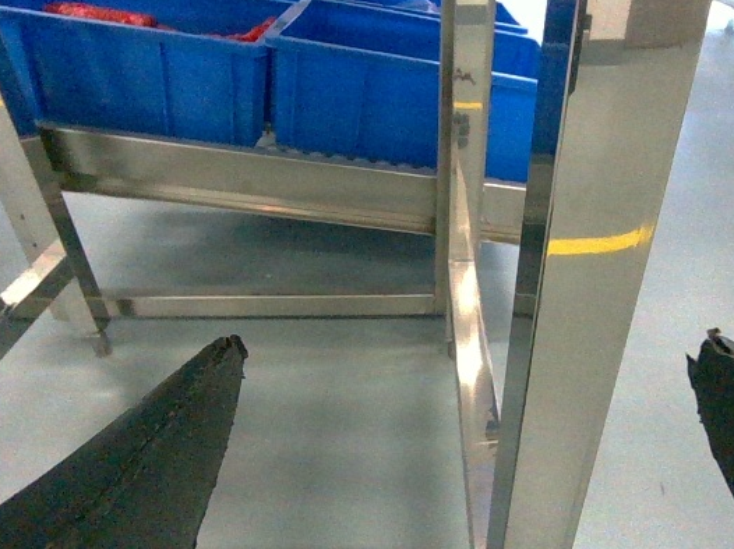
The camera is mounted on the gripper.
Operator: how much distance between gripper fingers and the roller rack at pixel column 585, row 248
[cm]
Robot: 10.9 cm
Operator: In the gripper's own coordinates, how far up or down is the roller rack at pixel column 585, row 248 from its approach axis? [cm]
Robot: 3.4 cm down
